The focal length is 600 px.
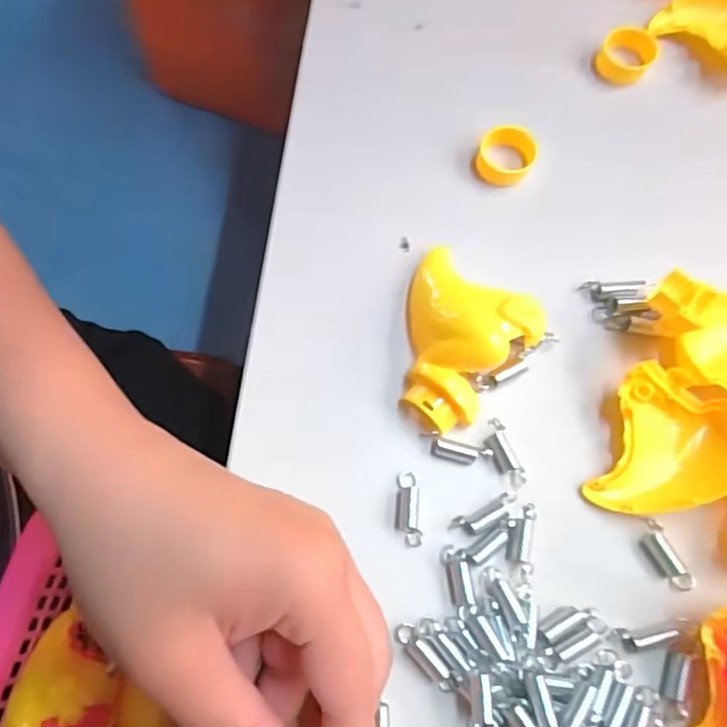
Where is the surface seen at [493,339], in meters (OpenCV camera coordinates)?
(0.048, -0.009, 0.233)

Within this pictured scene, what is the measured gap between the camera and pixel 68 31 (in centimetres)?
132.8

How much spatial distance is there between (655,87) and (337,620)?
292 millimetres

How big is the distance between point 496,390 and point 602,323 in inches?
2.23

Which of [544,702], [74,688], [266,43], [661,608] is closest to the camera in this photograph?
[544,702]

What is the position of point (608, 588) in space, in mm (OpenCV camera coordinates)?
(91, 85, 235)

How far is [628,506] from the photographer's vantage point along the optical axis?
0.777 feet

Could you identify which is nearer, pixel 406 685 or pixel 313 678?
pixel 313 678

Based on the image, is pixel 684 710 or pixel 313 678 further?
pixel 684 710

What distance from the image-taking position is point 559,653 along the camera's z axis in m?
0.220

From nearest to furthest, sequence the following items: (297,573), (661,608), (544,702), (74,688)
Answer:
1. (297,573)
2. (544,702)
3. (661,608)
4. (74,688)

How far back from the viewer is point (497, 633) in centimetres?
21.8

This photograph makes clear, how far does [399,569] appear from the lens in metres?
0.231

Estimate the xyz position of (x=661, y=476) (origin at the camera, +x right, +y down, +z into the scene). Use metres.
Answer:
(0.111, 0.043, 0.239)

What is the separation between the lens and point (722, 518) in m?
0.241

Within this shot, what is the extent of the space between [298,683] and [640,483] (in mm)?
147

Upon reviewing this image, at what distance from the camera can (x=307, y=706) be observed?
20.4cm

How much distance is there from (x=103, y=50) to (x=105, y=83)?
0.078m

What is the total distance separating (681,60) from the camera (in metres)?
0.313

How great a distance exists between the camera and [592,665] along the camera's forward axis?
22.0 cm

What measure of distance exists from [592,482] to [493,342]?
0.068m

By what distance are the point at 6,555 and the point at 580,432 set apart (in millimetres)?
293
